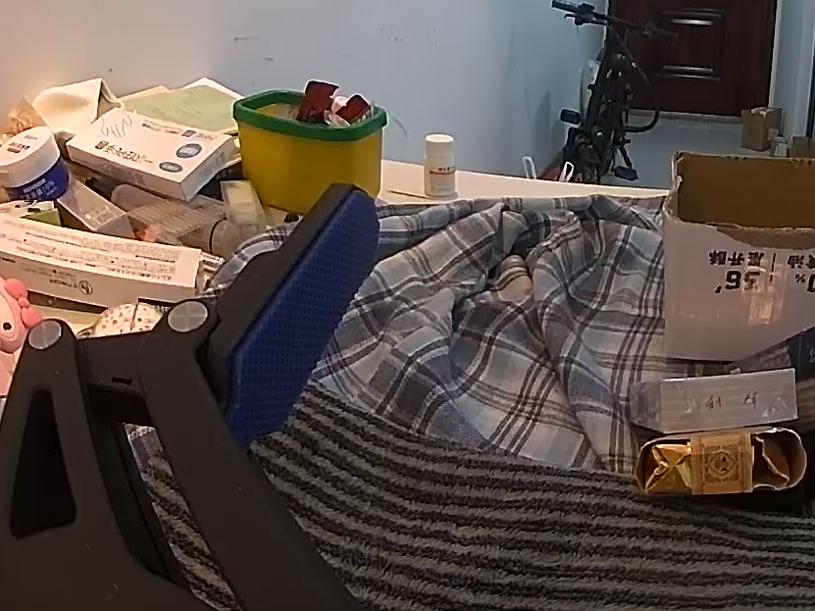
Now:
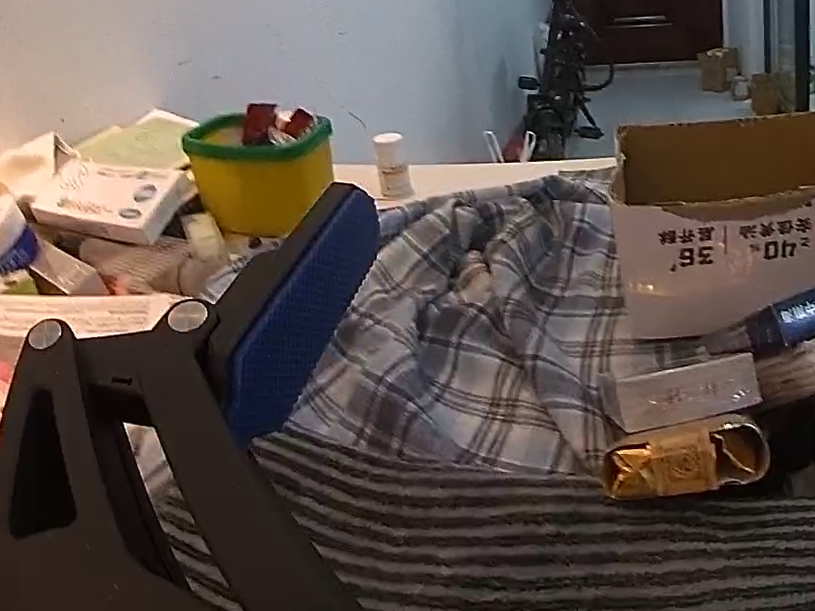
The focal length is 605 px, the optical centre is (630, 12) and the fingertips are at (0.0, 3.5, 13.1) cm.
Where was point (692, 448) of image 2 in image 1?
[732, 448]
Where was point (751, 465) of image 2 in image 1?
[787, 472]
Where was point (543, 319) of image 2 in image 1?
[579, 327]
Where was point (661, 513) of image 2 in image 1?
[689, 515]
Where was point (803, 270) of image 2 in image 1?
out of view
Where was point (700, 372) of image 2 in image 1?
[743, 382]
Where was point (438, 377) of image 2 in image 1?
[467, 368]
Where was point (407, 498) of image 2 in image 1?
[428, 473]
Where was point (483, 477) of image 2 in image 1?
[508, 462]
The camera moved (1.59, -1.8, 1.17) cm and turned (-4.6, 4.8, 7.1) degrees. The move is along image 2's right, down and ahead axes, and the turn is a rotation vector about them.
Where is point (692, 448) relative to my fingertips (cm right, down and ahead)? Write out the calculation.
In image 1: (732, 448)
Lens distortion: too large to triangulate
Estimated depth ≈ 15.9 cm
Right of the camera ≈ 2.0 cm
Down from the camera ≈ 14.3 cm
From the fingertips = (right, down, depth) - fingertips = (2.0, 14.3, 15.9) - (0.0, 3.5, 13.1) = (2.0, 10.8, 2.8) cm
Would the fingertips close on that exact spot? no
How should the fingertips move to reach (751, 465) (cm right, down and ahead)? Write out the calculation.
In image 1: (787, 472)
Lens distortion: large, but it mostly cancels out here
Without the rotation = (787, 472) rotated by (4.6, -4.8, -7.1) degrees = (776, 374)
Parallax in y = 374 - 465 = -91 px
Pixels from centre = 374 - 12 = 362 px
Depth = (focal length · move down - pixels from centre · move ahead) / parallax = (605 · (-1.8) - 362 · 1.17) / (-91) = (-1089 - 423.54) / (-91) = -1512.54 / (-91) = 16.6 cm
Right of the camera ≈ 4.3 cm
Down from the camera ≈ 16.0 cm
From the fingertips = (right, down, depth) - fingertips = (4.3, 16.0, 16.6) - (0.0, 3.5, 13.1) = (4.3, 12.5, 3.5) cm
Would the fingertips close on that exact spot? no
